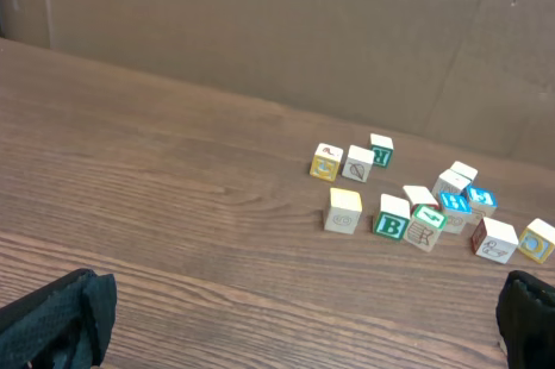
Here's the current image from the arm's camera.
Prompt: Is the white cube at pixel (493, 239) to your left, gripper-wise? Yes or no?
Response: no

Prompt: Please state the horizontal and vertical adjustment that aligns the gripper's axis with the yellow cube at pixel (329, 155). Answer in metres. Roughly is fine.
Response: right by 0.04m, then down by 0.13m

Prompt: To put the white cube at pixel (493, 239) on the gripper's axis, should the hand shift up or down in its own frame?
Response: down

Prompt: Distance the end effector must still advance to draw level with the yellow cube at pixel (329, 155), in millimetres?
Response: 334mm

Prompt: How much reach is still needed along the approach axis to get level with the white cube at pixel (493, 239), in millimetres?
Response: 234mm

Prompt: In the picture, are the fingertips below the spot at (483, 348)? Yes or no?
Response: no

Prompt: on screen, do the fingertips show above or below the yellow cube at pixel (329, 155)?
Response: below

